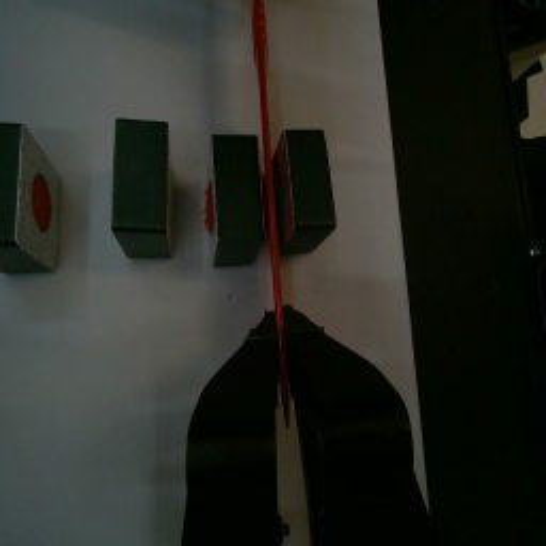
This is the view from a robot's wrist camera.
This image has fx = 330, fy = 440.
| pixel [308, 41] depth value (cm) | 18.3 |
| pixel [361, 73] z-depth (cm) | 18.7 |
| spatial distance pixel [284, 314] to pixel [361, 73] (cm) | 12.4 |
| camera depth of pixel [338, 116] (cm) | 18.1 |
